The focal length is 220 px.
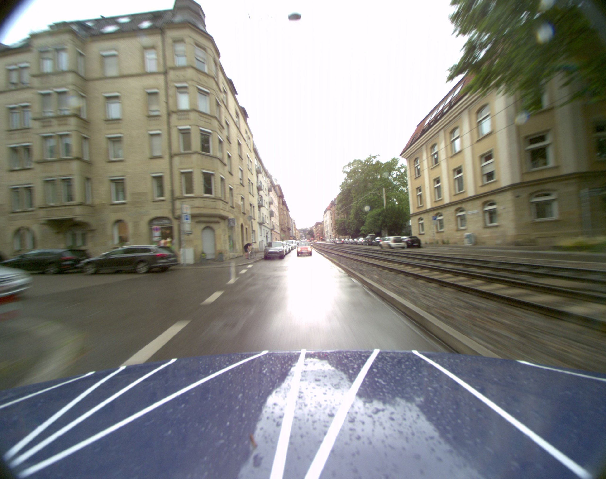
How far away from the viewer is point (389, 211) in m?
38.9

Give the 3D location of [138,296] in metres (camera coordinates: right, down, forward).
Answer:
(-5.18, 1.78, 6.80)

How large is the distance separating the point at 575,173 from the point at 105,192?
33.1m

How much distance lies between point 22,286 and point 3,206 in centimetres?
1884

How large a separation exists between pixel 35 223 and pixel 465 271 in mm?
27931

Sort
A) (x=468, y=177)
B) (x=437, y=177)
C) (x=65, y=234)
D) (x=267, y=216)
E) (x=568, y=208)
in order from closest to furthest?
(x=568, y=208) → (x=65, y=234) → (x=468, y=177) → (x=437, y=177) → (x=267, y=216)

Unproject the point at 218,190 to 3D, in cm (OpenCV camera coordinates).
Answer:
(-654, -377, 1684)

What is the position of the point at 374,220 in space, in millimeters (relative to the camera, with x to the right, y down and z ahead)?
(14270, -3698, 43128)

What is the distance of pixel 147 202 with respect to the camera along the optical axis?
16.2 meters

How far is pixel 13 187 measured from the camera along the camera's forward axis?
1700cm

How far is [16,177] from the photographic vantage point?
16.9 meters

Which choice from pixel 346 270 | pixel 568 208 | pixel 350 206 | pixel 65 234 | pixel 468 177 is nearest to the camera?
pixel 346 270

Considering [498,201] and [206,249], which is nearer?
[206,249]

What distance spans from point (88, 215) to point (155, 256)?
9848 mm

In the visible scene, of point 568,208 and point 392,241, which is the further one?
point 392,241

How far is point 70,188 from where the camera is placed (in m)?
17.9

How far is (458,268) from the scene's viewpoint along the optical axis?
28.1 feet

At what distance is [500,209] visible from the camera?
1779 cm

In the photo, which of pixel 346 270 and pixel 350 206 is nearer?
pixel 346 270

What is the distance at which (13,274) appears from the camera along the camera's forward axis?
256 inches

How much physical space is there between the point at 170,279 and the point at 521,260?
15.1 meters

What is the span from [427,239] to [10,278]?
33204 millimetres

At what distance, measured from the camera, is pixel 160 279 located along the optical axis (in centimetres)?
993
